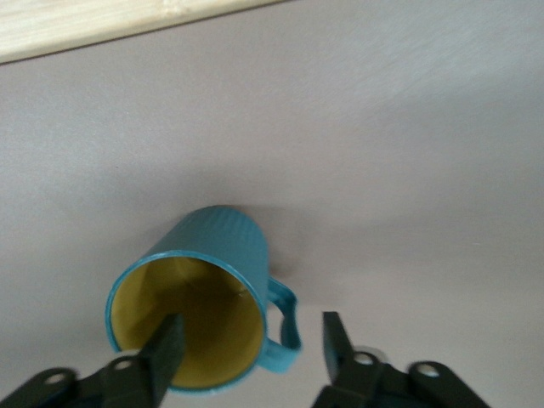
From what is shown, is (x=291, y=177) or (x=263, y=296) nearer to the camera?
(x=263, y=296)

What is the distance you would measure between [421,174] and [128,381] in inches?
8.39

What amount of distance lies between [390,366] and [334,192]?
140 mm

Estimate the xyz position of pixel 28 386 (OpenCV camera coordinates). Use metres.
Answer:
(-0.075, 0.055, 0.100)

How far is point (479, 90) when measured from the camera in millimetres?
218

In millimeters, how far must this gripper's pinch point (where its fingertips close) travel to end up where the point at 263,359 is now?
24

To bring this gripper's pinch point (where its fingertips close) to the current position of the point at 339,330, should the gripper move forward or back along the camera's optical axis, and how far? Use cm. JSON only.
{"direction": "back", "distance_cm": 2.8}

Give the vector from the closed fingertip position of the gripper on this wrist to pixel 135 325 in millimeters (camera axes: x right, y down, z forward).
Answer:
(-64, 5, 13)

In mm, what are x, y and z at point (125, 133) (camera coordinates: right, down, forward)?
(-105, -51, 232)

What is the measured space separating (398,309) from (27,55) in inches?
12.65

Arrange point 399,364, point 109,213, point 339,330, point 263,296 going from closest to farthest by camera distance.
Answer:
1. point 339,330
2. point 263,296
3. point 109,213
4. point 399,364

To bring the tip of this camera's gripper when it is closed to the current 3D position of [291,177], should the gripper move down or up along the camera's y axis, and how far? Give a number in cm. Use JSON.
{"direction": "up", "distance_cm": 8.0}

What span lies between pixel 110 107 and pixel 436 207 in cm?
24.2

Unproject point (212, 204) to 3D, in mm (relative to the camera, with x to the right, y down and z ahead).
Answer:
(-46, -1, 243)

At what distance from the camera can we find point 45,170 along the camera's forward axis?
0.792 feet

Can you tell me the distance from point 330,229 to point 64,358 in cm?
25.1

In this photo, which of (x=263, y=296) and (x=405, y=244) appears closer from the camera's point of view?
(x=263, y=296)

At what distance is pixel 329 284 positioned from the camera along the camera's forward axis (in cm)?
25.4

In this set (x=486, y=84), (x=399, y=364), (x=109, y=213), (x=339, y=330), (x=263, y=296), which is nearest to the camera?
(x=339, y=330)

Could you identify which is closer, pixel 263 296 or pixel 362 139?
pixel 263 296

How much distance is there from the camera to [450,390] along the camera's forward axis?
93mm

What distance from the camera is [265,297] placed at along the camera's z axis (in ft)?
0.553

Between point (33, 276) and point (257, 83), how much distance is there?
0.769ft

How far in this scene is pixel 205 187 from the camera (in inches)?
9.43

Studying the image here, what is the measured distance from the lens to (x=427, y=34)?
0.211 metres

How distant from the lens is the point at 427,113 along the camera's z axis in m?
0.222

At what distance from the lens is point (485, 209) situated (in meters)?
0.237
